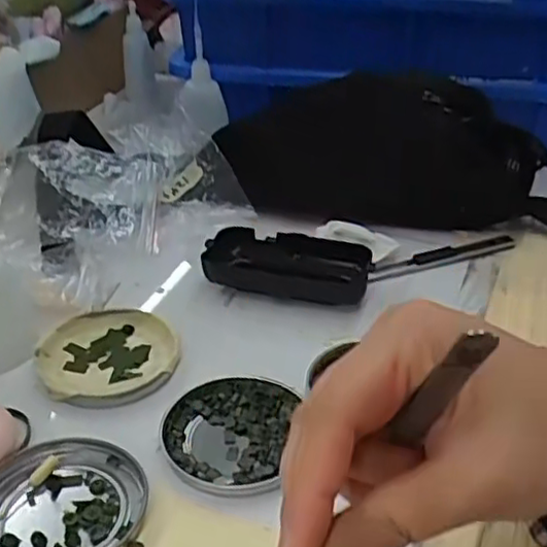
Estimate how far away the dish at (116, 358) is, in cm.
40.6
